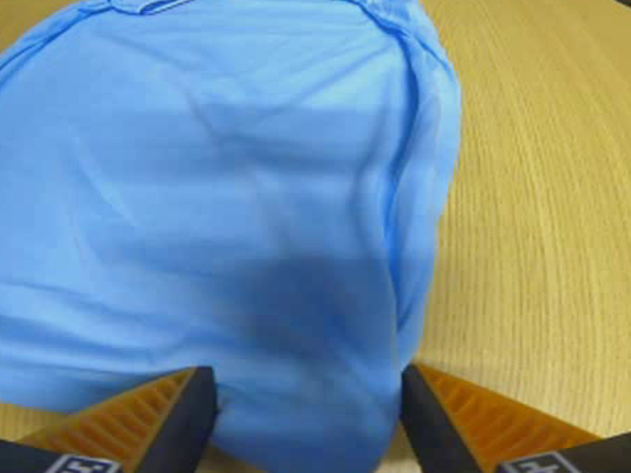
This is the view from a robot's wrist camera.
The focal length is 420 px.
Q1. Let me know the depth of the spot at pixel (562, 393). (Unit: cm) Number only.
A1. 14.8

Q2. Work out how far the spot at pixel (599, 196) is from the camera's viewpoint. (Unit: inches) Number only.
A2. 7.8

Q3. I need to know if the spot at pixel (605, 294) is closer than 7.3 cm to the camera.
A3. Nope

